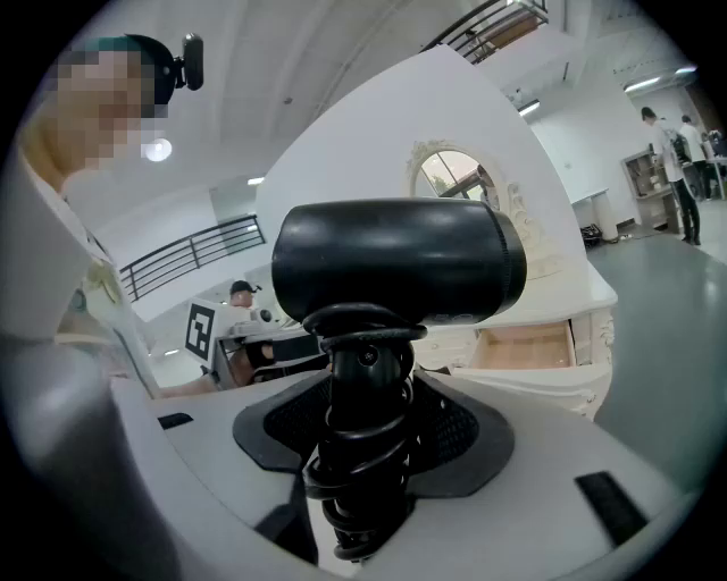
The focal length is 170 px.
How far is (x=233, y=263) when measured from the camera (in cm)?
305.1

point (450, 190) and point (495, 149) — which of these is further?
point (450, 190)

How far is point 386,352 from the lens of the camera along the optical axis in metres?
0.09

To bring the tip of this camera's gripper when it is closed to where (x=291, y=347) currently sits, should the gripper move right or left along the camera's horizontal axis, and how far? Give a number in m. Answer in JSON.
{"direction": "left", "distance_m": 0.071}

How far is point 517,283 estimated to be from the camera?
0.08 metres

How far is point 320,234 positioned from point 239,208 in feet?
14.94

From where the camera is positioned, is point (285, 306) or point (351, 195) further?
point (351, 195)

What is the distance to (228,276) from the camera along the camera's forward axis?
117.06 inches

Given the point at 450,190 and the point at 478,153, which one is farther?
the point at 450,190

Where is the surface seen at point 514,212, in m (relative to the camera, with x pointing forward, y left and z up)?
(0.612, -0.667, 0.351)

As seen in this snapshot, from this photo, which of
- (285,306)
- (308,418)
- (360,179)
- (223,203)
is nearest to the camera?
(308,418)

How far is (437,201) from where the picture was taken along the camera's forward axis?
9.4 centimetres

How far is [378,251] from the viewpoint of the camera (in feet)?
0.29

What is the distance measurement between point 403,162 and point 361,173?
1.211 ft

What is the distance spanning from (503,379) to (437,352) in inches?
17.03

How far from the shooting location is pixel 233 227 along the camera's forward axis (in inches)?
122.18

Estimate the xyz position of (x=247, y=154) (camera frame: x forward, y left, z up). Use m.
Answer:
(2.319, 2.288, 2.516)

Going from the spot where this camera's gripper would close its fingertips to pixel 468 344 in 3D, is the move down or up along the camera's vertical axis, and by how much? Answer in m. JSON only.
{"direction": "down", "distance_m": 0.178}

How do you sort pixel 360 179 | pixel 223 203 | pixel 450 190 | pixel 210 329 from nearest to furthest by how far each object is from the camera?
pixel 210 329 → pixel 450 190 → pixel 360 179 → pixel 223 203

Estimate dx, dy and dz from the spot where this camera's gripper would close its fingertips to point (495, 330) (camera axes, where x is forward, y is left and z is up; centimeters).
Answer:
(46.9, -50.5, -11.3)

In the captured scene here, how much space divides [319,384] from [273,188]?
3.11 metres

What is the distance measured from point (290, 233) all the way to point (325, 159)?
1.69 meters

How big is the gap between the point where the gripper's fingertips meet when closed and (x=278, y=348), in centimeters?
9.9

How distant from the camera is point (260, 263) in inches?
133.61

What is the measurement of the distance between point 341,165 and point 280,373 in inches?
60.07

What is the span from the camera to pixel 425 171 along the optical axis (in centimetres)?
83.3

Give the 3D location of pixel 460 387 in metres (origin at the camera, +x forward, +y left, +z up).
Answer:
(0.074, -0.046, -0.050)
